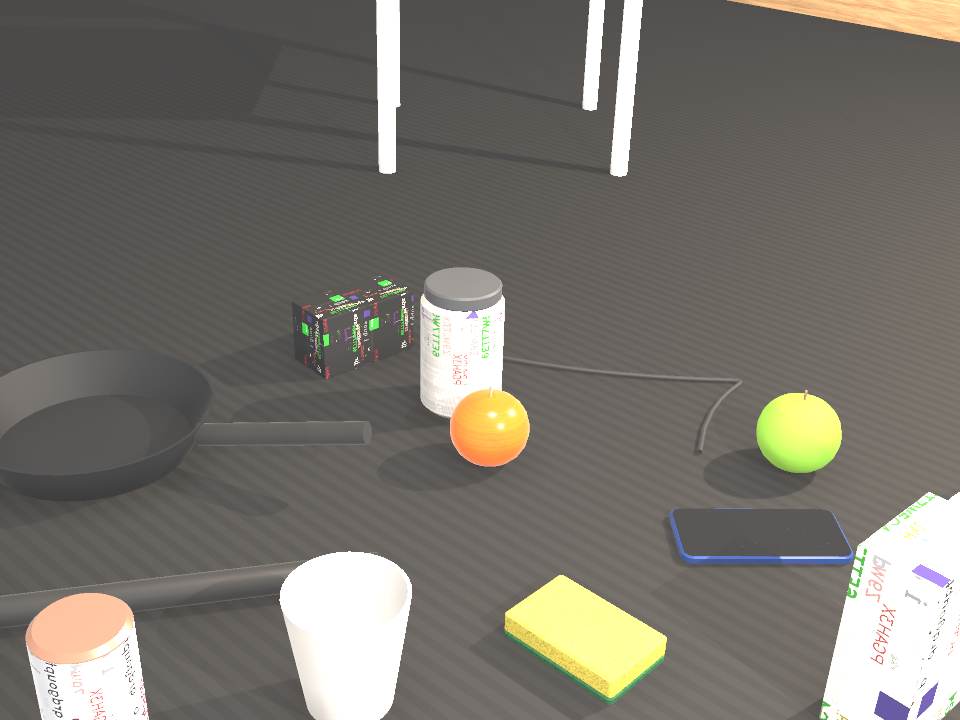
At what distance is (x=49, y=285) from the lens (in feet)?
4.80

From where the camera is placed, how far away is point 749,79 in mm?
2464

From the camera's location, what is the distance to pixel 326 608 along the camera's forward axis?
0.85 meters

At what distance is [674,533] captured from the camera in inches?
40.65

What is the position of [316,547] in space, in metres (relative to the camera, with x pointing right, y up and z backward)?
(-0.143, -0.164, -1.008)

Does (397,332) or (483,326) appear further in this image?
(397,332)

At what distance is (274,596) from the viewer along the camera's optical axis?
0.95m

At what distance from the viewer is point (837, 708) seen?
828 mm

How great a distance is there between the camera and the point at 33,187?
1.77 m

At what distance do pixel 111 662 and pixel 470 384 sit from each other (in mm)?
530

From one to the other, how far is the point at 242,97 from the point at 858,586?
1755mm

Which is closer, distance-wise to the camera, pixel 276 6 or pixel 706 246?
pixel 706 246

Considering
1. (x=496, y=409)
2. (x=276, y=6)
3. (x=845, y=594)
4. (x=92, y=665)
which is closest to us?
(x=92, y=665)

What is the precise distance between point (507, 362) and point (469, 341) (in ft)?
0.56

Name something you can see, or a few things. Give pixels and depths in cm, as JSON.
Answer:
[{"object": "box", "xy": [353, 325], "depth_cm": 126.7}, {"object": "sponge", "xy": [585, 638], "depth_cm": 87.9}]

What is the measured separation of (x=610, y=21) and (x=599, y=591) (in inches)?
88.53

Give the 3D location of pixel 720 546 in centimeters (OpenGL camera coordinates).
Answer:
(21.1, -16.3, -101.1)

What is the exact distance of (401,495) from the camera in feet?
3.54
